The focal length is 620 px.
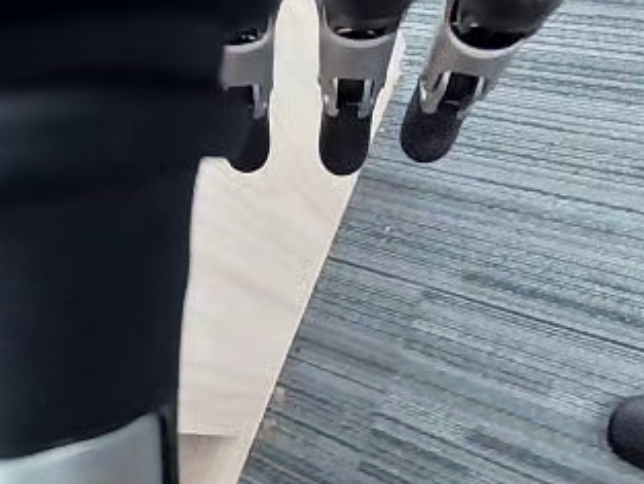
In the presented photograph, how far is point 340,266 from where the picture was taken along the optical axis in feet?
2.199

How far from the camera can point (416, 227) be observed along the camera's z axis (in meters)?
0.654

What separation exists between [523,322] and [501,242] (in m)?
0.081

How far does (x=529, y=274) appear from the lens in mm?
603

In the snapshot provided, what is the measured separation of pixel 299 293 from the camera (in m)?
0.644

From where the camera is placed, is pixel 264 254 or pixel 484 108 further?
pixel 484 108

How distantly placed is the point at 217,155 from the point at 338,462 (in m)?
0.595

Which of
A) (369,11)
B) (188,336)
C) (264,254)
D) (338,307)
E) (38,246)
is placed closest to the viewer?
(38,246)

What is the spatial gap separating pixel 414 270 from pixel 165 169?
0.599 metres

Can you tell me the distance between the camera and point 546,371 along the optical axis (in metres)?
0.571

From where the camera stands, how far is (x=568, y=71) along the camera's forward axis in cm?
65.0

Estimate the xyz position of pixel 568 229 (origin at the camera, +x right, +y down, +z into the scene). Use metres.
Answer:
(0.224, -0.009, 0.603)

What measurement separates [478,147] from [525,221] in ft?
0.301

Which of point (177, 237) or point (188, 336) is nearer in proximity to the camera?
point (177, 237)

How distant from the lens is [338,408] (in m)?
0.624

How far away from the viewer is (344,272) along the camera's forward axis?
0.666 meters

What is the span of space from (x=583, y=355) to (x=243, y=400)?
12.32 inches

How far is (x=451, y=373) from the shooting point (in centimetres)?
59.8

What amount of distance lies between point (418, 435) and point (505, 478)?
0.083 meters

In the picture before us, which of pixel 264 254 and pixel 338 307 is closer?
pixel 264 254

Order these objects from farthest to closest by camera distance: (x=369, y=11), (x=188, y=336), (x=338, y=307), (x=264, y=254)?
(x=338, y=307) → (x=264, y=254) → (x=188, y=336) → (x=369, y=11)

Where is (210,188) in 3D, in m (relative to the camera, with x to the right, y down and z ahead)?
(-0.079, -0.038, 0.440)

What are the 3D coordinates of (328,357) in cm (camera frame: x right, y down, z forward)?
(0.6, 12.1, 64.4)
